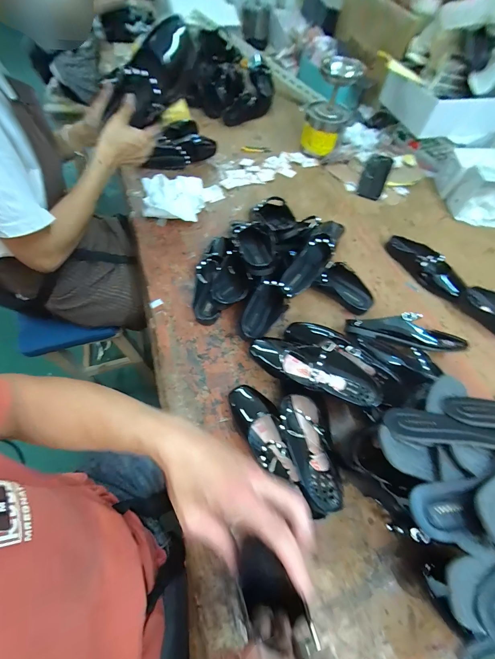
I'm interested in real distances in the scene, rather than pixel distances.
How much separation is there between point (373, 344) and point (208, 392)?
0.332 meters

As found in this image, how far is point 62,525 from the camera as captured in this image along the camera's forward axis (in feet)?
1.006

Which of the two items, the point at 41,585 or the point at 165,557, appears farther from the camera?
the point at 165,557

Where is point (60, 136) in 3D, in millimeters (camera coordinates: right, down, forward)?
(-425, -439, 630)

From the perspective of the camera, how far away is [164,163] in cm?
83.7

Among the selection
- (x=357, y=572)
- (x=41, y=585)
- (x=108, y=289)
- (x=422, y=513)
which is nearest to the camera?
(x=41, y=585)

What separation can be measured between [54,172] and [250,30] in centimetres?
136.1

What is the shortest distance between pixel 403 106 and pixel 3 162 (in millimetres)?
1111

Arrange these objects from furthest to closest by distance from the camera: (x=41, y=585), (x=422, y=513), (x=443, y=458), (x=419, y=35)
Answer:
(x=419, y=35) > (x=443, y=458) > (x=422, y=513) > (x=41, y=585)

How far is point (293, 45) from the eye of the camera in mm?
1147

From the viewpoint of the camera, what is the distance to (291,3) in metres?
1.448

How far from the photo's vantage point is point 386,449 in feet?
1.094

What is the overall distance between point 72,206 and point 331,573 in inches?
27.87

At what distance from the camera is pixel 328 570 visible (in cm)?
39.7

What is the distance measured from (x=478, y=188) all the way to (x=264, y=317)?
0.777 m

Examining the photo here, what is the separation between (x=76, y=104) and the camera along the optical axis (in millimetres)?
1402

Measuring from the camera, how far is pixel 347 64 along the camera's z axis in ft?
2.579

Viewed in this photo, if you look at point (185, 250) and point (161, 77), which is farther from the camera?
point (185, 250)

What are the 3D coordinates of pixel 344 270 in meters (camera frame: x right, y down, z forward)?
(0.221, -0.134, 0.629)

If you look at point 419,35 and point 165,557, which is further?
point 419,35

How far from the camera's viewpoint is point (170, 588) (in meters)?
0.456

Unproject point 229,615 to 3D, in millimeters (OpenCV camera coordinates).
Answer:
(-24, 374, 363)

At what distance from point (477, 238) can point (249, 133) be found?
32.35 inches
